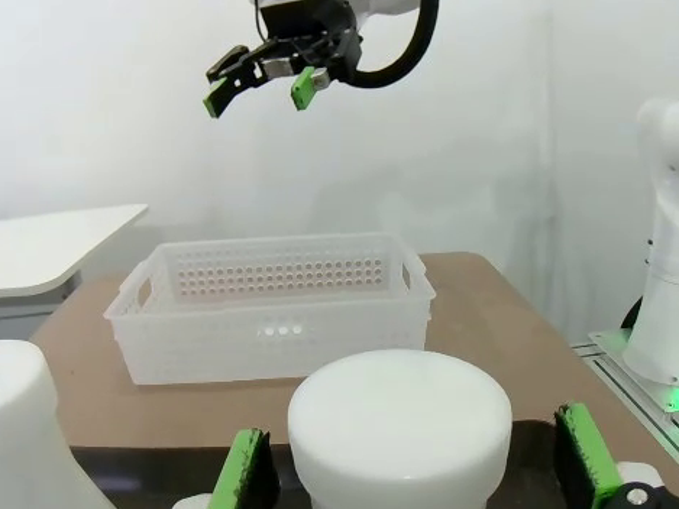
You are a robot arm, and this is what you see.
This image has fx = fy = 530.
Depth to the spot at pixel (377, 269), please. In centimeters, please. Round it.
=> 63
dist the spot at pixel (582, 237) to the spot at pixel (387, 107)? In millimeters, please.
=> 679
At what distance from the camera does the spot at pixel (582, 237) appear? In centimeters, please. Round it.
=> 141
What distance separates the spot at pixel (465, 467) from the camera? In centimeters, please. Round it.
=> 10
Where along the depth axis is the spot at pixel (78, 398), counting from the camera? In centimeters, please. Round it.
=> 42
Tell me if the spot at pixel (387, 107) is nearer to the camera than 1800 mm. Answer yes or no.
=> yes
